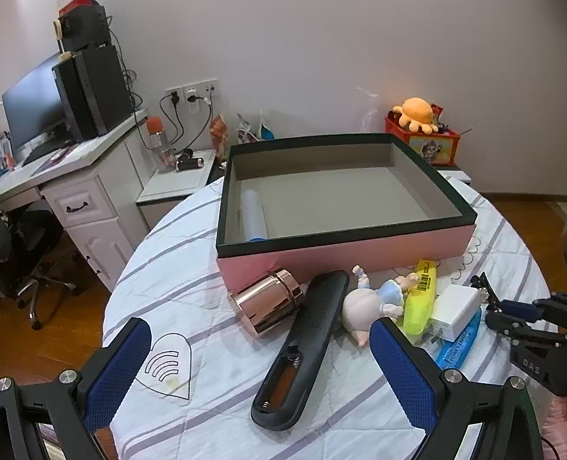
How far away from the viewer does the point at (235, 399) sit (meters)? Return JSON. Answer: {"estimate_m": 0.172}
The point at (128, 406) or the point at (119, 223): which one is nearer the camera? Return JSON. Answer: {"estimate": "point at (128, 406)"}
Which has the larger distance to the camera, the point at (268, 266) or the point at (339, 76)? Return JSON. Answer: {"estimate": "point at (339, 76)"}
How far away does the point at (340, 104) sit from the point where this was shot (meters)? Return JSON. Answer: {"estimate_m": 1.114}
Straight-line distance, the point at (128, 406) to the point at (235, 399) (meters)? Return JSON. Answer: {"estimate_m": 0.097}
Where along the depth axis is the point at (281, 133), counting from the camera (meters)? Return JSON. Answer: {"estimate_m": 1.192}
